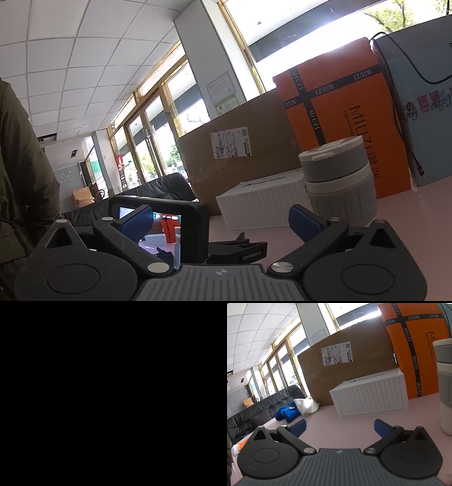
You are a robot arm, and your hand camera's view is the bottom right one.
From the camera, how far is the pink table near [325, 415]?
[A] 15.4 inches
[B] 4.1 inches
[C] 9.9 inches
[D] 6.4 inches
A
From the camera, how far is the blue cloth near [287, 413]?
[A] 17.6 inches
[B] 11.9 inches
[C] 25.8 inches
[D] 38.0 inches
A
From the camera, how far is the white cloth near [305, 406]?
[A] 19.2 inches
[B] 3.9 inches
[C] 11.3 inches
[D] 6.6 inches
A
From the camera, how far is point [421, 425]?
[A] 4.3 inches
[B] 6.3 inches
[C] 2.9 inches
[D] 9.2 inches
B
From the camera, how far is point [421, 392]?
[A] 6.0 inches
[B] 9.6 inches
B
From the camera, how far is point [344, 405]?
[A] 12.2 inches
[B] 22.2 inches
A
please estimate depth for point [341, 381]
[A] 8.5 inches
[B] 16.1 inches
B
